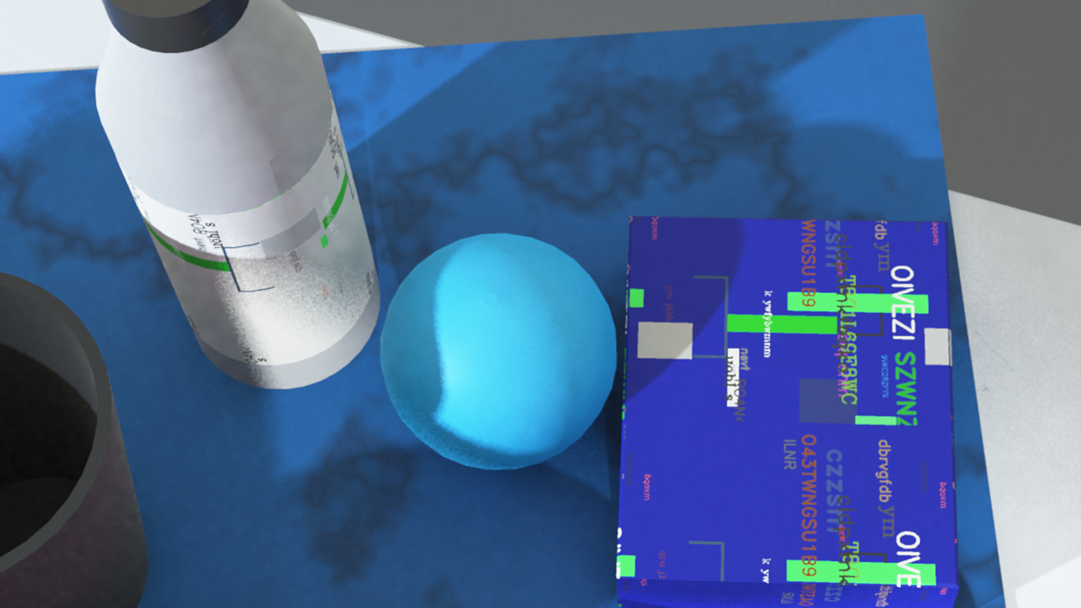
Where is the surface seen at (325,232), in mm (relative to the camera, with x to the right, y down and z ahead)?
(-49, -16, 530)

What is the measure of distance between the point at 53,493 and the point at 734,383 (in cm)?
17.0

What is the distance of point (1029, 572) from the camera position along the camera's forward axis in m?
0.56

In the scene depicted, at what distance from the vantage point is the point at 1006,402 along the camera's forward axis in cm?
57.6

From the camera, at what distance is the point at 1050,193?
1538 millimetres

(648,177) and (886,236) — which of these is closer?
(886,236)

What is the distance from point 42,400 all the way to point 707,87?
0.20 metres

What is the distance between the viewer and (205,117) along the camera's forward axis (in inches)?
18.73

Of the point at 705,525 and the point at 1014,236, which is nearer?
the point at 705,525

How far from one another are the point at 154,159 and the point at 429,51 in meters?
0.15

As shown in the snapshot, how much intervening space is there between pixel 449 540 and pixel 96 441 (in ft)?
0.37

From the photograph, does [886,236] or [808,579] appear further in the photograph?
[886,236]

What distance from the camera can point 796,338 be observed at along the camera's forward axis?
55.5 centimetres

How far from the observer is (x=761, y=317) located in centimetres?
55.8

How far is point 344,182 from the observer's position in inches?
20.91

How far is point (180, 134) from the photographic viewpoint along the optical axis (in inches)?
18.85

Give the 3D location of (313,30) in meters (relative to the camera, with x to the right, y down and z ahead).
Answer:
(-0.062, -0.075, 0.634)
